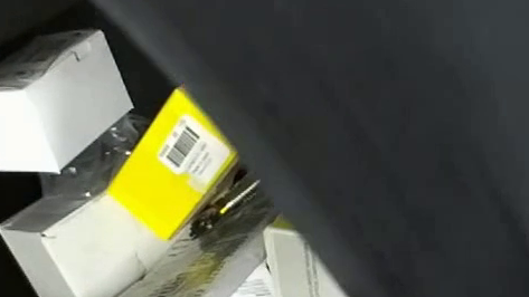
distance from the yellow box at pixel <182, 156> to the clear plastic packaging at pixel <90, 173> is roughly 0.083 m
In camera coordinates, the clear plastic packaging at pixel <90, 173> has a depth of 0.496 m.
